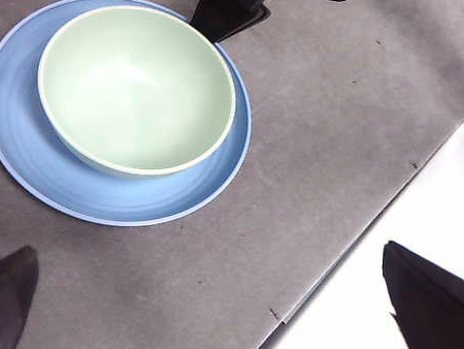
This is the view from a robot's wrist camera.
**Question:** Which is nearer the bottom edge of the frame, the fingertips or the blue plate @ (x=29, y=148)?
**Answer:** the fingertips

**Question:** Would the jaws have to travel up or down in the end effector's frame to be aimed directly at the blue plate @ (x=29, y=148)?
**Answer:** down

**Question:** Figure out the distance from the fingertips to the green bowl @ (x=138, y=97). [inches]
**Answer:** 12 in

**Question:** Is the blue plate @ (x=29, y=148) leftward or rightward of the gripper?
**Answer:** left

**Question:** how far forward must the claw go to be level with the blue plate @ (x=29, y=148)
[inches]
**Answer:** 9 in

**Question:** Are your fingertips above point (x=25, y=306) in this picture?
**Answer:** yes

